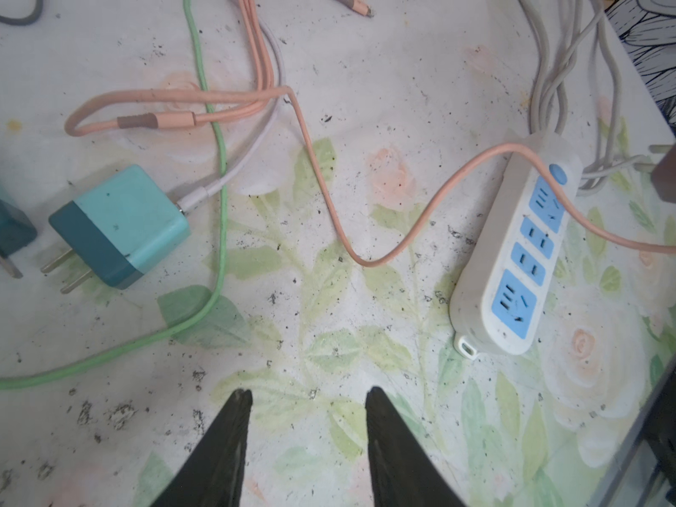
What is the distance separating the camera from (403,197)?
226 mm

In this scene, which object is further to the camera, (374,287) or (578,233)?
(578,233)

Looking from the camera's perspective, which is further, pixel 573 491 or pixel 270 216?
pixel 573 491

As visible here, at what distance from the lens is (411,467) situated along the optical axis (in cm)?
6.6

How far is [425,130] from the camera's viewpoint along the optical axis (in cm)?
24.7

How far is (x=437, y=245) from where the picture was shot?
23.1 centimetres

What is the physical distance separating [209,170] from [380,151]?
0.13 metres

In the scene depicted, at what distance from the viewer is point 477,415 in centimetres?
21.8

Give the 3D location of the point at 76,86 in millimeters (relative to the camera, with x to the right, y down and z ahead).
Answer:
(-150, -89, 145)

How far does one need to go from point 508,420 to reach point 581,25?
45.6 cm

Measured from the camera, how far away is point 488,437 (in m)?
0.22

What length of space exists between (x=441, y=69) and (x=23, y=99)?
307 millimetres

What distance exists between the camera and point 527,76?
32.1cm

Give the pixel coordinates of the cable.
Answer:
(371, 263)

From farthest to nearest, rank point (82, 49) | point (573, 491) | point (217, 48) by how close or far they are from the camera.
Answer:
point (573, 491), point (217, 48), point (82, 49)

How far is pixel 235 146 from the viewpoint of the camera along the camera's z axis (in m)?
0.18

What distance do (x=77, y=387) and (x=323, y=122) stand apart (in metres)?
0.21

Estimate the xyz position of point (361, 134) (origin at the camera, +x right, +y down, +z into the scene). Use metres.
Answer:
(0.017, -0.086, 0.220)
